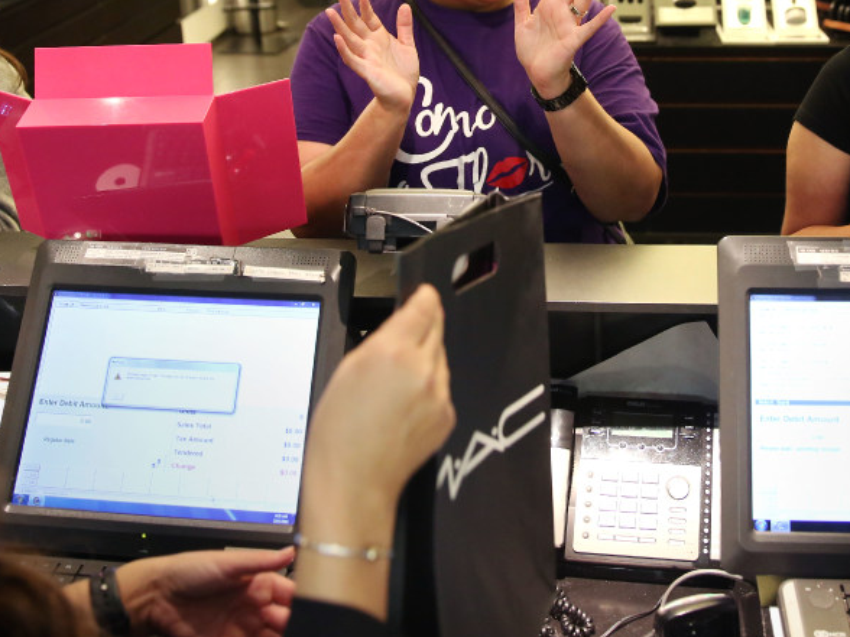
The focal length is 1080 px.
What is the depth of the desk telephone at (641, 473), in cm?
141.0
